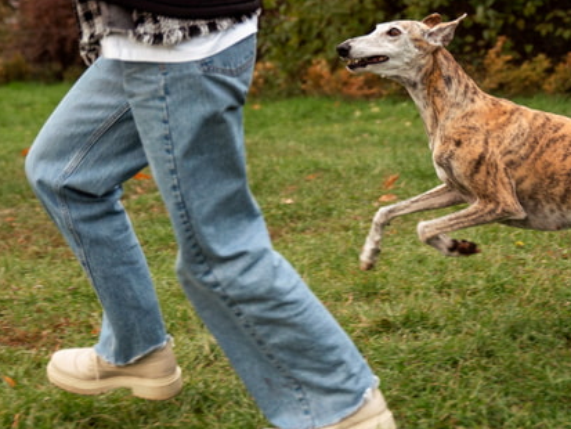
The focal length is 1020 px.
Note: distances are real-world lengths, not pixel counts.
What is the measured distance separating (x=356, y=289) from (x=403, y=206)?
875 millimetres

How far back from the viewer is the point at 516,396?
3515mm

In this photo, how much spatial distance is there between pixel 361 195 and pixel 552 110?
4.42 m

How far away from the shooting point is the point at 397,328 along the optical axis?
438 centimetres

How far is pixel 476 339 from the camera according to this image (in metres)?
4.06

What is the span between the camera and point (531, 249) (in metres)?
5.62

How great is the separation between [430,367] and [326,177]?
439 centimetres

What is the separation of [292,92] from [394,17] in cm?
178

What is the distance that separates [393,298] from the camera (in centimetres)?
485

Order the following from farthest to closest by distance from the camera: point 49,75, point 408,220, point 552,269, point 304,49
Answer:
1. point 49,75
2. point 304,49
3. point 408,220
4. point 552,269

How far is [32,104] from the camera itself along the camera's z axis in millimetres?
14425

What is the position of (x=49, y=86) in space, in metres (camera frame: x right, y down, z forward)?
(-3.76, -2.06, 16.96)

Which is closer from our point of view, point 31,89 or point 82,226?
point 82,226

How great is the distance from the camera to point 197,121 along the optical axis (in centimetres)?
279

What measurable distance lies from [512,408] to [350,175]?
4.84 m

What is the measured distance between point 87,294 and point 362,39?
2.02 m

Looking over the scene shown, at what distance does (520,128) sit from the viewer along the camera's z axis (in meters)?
4.25

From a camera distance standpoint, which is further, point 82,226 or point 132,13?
point 82,226

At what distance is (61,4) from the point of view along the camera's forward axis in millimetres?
16833

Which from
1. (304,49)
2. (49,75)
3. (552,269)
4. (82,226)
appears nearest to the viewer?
(82,226)

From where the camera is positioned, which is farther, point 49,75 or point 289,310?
point 49,75

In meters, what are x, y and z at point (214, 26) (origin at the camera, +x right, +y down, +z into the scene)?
(-0.19, -0.51, 2.79)

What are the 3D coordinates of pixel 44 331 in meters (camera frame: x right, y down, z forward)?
(-1.07, 0.52, 4.80)
